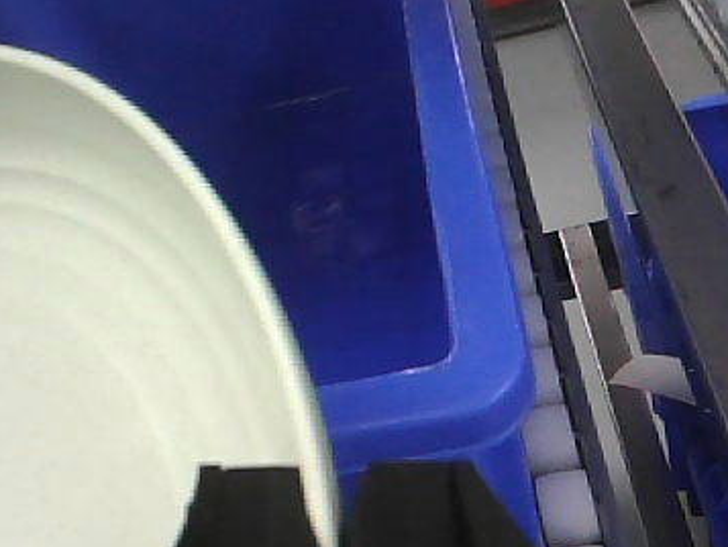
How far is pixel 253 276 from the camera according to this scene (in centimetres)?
13.6

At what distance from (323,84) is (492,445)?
486 millimetres

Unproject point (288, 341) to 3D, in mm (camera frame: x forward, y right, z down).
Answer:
(131, -10, 9)

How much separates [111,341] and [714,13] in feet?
1.905

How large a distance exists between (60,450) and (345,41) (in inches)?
20.78

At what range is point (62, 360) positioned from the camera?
0.176 metres

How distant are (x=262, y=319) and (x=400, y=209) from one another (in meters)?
0.443

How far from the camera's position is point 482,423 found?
23.0 cm

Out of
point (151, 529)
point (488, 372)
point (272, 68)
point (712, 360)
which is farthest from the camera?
point (272, 68)

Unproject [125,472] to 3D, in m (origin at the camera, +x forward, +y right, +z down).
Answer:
(0.168, -0.040, 0.033)

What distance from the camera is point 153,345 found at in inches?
6.64

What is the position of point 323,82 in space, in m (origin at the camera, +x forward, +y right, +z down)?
(0.684, -0.028, -0.130)

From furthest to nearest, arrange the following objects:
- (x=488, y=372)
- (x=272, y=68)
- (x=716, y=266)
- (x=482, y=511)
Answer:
(x=272, y=68), (x=716, y=266), (x=488, y=372), (x=482, y=511)

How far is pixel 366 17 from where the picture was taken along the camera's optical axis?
0.654 metres

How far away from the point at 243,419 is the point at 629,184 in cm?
38.9

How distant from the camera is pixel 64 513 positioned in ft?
0.560

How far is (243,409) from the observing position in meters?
0.151

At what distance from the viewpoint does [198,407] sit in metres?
0.160

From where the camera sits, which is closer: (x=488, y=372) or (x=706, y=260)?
(x=488, y=372)

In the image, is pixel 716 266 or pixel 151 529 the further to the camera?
pixel 716 266

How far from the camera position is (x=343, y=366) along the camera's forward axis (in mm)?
502

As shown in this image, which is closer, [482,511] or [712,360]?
[482,511]

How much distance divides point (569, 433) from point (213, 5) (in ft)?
1.213
